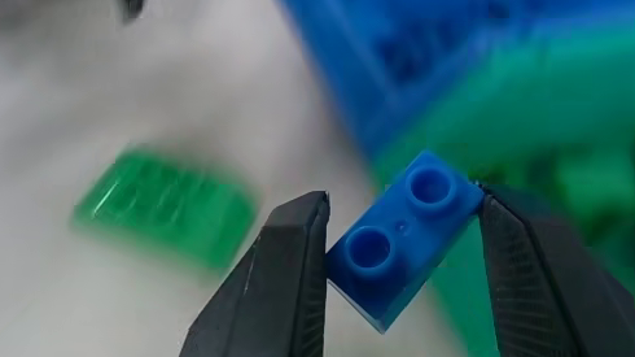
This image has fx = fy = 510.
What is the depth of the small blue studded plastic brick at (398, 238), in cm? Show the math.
True size ≈ 3.1 cm
Endpoints: (348, 302), (454, 169)
Apparent size = √((454 - 348)² + (302 - 169)²) = 170 px
Distance = focal length · true size / apparent size = 510 · 3.1 / 170 = 9.3 cm
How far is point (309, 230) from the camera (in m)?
0.08
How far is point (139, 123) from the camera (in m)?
0.24
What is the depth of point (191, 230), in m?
0.19
